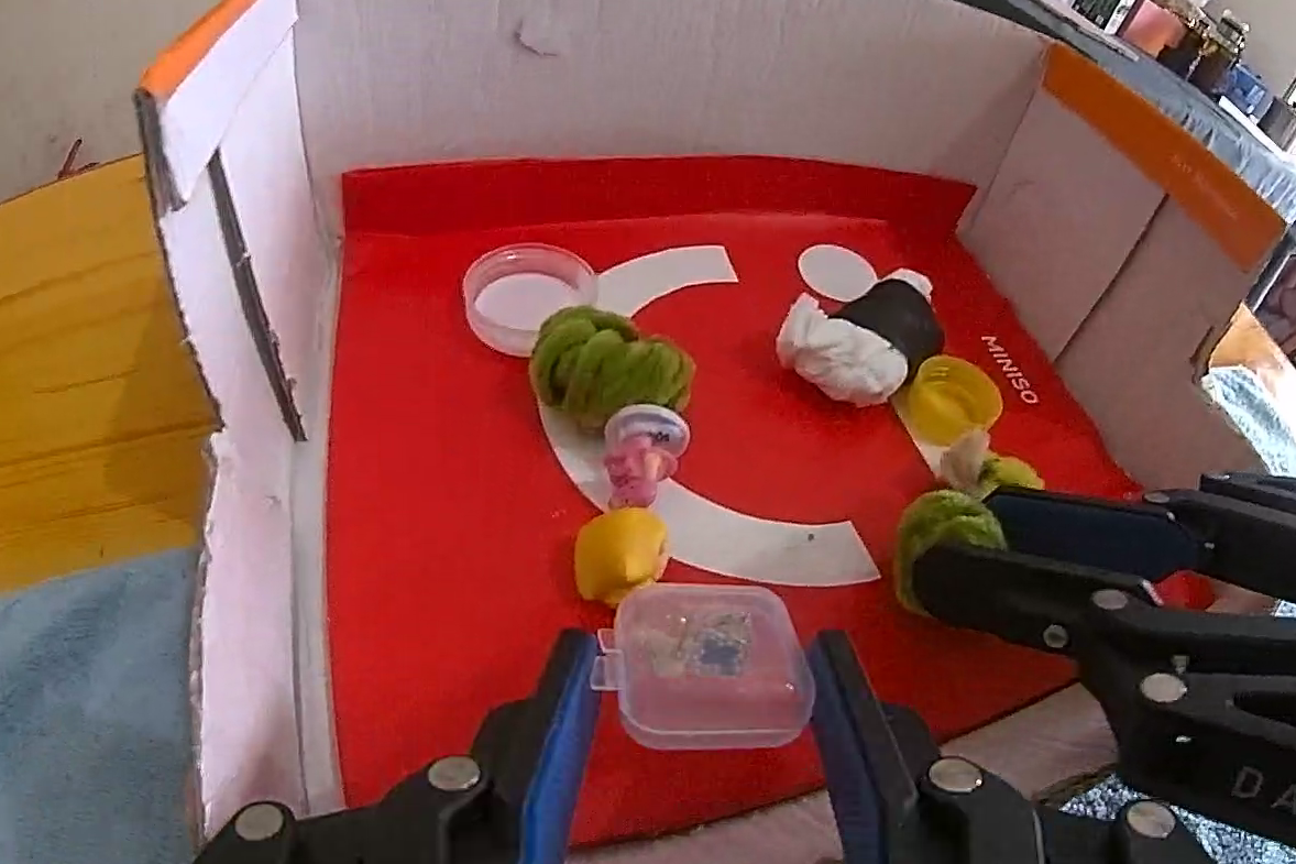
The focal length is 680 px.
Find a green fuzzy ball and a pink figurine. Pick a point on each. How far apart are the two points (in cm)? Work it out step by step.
Green fuzzy ball: pixel (594, 367), depth ≈ 16.4 cm
Pink figurine: pixel (644, 436), depth ≈ 16.2 cm
Offset in the image plane ≈ 2.2 cm
Depth offset = 16.4 - 16.2 = 0.2 cm
Straight-line distance = √(offset in the image plane² + depth offset²) = √(2.2² + 0.2²) = 2.2 cm
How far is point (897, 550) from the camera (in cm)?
15.7
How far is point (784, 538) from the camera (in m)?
0.172
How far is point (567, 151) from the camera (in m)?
0.208
